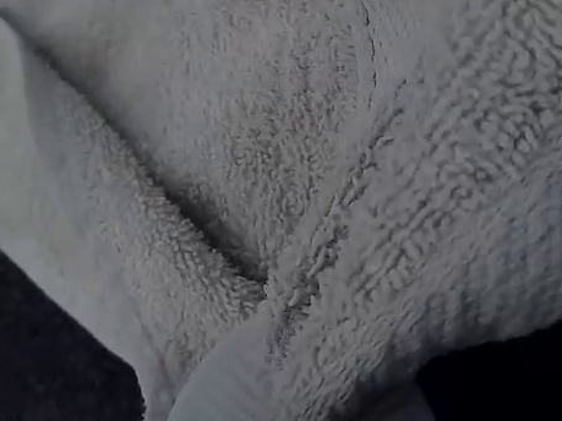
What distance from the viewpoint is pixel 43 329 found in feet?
0.692

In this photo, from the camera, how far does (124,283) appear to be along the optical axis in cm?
16.4

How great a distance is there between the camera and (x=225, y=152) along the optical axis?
15.2 centimetres

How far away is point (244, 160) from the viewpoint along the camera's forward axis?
0.149 m

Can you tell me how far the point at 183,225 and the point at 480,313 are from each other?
0.233 ft

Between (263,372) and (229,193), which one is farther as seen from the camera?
(229,193)

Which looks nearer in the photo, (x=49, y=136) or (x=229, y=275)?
(x=229, y=275)

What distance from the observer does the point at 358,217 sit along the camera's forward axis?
0.397ft

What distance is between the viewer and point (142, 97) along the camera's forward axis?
0.556 feet

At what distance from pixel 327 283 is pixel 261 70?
0.170ft

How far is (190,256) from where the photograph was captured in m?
0.152

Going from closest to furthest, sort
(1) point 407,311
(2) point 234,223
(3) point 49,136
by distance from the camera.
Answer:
(1) point 407,311
(2) point 234,223
(3) point 49,136

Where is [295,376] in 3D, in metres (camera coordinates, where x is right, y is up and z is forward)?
(0.003, -0.030, 0.118)

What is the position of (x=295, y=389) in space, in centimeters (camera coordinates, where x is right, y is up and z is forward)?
(0.3, -3.2, 11.6)

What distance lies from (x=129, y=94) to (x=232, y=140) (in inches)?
1.53

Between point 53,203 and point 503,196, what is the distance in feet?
0.424

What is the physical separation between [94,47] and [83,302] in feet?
0.236

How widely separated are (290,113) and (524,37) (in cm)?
5.4

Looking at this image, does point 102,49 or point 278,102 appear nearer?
point 278,102

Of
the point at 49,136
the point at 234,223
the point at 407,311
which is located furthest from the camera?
the point at 49,136

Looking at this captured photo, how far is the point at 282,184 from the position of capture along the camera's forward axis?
0.466 ft

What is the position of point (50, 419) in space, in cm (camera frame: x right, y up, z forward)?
(-7.8, -7.0, 20.6)

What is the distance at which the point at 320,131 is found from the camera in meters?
0.136
